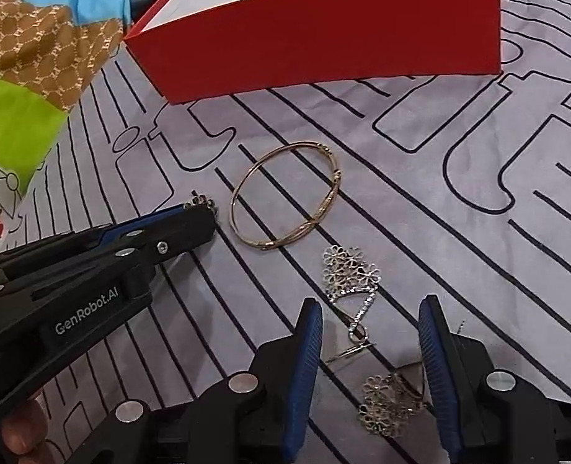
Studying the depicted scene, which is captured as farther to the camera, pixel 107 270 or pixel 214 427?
pixel 107 270

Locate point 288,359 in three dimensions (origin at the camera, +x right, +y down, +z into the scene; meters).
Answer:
(0.000, 0.032, 0.094)

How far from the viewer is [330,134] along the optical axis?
0.193 m

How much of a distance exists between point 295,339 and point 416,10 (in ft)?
0.500

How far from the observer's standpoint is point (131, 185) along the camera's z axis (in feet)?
0.800

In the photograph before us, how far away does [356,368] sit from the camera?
0.449ft

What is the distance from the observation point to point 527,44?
170 mm

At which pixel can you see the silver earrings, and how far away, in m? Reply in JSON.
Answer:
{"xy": [353, 275], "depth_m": 0.154}

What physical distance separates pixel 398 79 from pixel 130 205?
0.588 ft

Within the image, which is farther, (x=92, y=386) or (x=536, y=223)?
(x=92, y=386)

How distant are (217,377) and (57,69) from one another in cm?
49.0

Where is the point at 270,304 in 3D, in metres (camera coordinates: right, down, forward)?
(-0.007, 0.031, 0.163)

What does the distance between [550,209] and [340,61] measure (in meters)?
0.134

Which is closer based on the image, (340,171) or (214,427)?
(214,427)

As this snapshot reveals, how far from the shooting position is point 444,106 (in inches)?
6.78

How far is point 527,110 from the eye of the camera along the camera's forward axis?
152 millimetres

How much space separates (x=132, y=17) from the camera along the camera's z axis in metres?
0.455

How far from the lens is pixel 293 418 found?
76 mm
